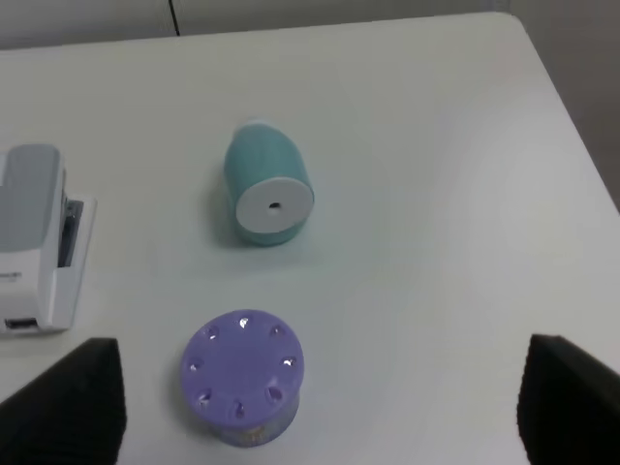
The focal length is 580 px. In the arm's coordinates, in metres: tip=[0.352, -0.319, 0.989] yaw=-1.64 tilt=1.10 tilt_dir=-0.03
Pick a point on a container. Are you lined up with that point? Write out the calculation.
Container: pixel (243, 377)
Spot straight below the gripper: below the image
Error right in the image ≈ -0.058 m
Error up in the image ≈ 0.108 m
Image right, in the arm's axes = (cos(yaw), sin(yaw)) = (cos(-1.64), sin(-1.64)) = (-0.069, -0.998)
Image up, in the arm's axes = (-sin(yaw), cos(yaw)) = (0.998, -0.069)
Move = error right × image right + error up × image up = -0.058 × (-0.069, -0.998) + 0.108 × (0.998, -0.069) = (0.112, 0.050) m
Goal = tip + move = (0.352, -0.319) + (0.112, 0.050) = (0.464, -0.269) m
Length of the move = √(0.112² + 0.050²) = 0.123 m
Lined up (within 0.02 m)? 0.123 ≥ 0.02, so no
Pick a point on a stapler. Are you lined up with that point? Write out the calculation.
Stapler: pixel (35, 237)
Spot straight below the gripper: below the image
Error right in the image ≈ -0.206 m
Error up in the image ≈ 0.209 m
Image right, in the arm's axes = (cos(yaw), sin(yaw)) = (cos(-1.64), sin(-1.64)) = (-0.069, -0.998)
Image up, in the arm's axes = (-sin(yaw), cos(yaw)) = (0.998, -0.069)
Move = error right × image right + error up × image up = -0.206 × (-0.069, -0.998) + 0.209 × (0.998, -0.069) = (0.223, 0.191) m
Goal = tip + move = (0.352, -0.319) + (0.223, 0.191) = (0.575, -0.128) m
Length of the move = √(0.223² + 0.191²) = 0.294 m
Lined up (within 0.02 m)? 0.294 ≥ 0.02, so no
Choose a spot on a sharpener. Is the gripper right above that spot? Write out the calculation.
Sharpener: pixel (267, 195)
Spot straight below the gripper: below the image
Error right in the image ≈ -0.046 m
Error up in the image ≈ 0.238 m
Image right, in the arm's axes = (cos(yaw), sin(yaw)) = (cos(-1.64), sin(-1.64)) = (-0.069, -0.998)
Image up, in the arm's axes = (-sin(yaw), cos(yaw)) = (0.998, -0.069)
Move = error right × image right + error up × image up = -0.046 × (-0.069, -0.998) + 0.238 × (0.998, -0.069) = (0.241, 0.029) m
Goal = tip + move = (0.352, -0.319) + (0.241, 0.029) = (0.593, -0.290) m
Length of the move = √(0.241² + 0.029²) = 0.243 m
Lined up (within 0.02 m)? 0.243 ≥ 0.02, so no
